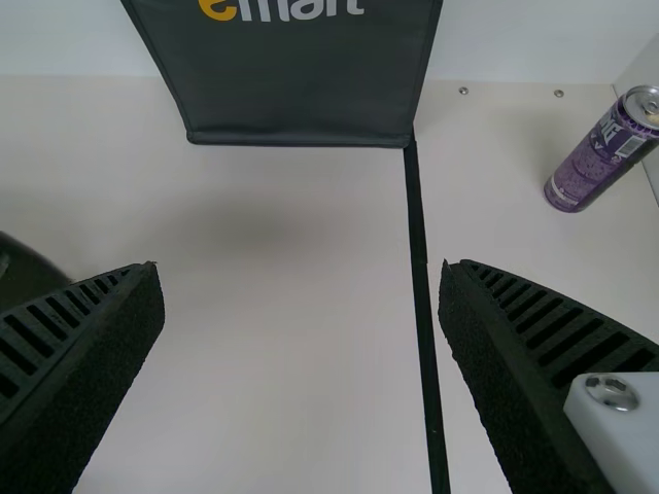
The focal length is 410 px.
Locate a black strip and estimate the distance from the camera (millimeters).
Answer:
(420, 289), 454 millimeters

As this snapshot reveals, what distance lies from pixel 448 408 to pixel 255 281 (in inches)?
9.49

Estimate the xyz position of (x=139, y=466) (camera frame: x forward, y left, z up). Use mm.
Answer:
(374, 178, -206)

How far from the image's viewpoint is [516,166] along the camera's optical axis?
529mm

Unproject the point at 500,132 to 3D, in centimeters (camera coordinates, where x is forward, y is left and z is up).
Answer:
(55.3, -23.5, 15.7)

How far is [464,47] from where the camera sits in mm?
544

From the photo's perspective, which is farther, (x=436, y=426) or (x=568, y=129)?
(x=568, y=129)

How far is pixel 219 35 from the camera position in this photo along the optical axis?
1.267 ft

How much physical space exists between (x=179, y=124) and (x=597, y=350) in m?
0.570

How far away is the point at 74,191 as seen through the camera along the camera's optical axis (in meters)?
0.500

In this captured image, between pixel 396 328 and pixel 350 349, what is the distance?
0.180ft

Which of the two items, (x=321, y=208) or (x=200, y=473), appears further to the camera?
(x=321, y=208)

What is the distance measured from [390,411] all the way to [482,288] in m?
0.340

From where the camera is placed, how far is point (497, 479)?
1.230 feet

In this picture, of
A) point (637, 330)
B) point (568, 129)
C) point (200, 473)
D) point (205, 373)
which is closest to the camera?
point (200, 473)

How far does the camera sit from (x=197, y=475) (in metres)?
0.372

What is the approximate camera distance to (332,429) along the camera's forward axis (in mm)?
391

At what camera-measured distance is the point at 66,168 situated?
51.5cm
